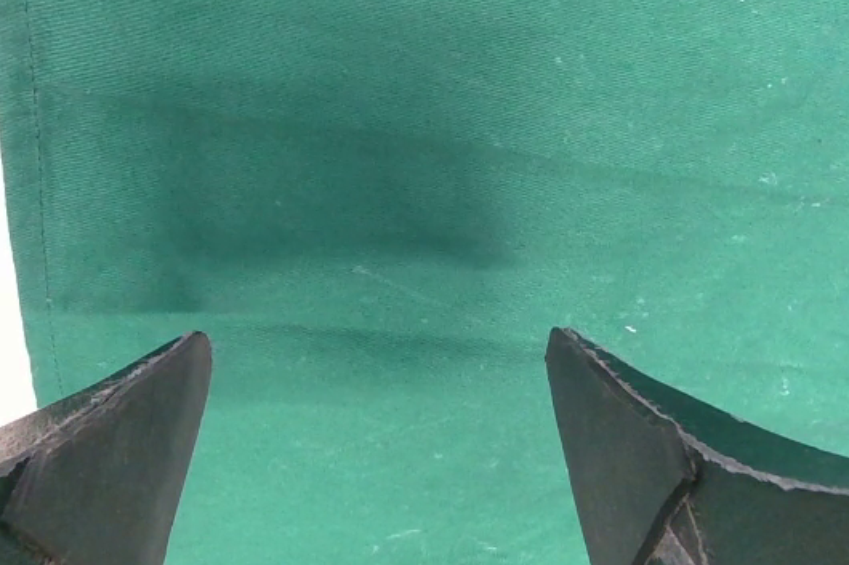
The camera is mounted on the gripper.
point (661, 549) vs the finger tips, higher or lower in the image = lower
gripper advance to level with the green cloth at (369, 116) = 30mm
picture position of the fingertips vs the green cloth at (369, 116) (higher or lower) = lower
